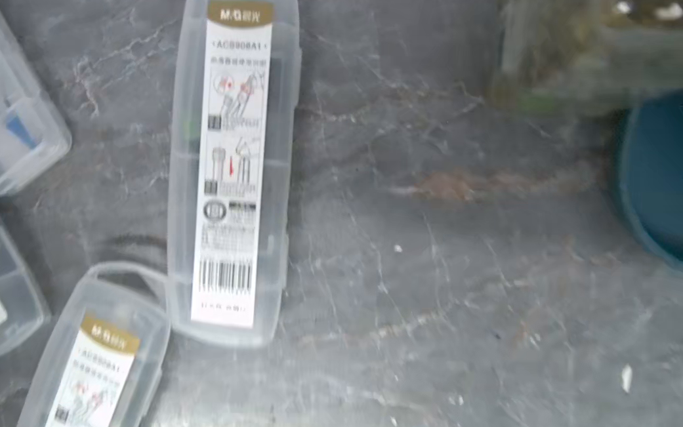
distance from camera to the spot at pixel (x=294, y=357):
18.1 cm.
the spot at pixel (x=629, y=305) z-depth:
17.3 cm.
camera range to the spot at pixel (x=524, y=358):
17.6 cm.
measured distance the spot at pixel (x=21, y=330) to the spot at pixel (x=629, y=305):
23.9 cm.
d(the spot at pixel (x=399, y=249), the spot at pixel (x=294, y=357)):
6.0 cm.
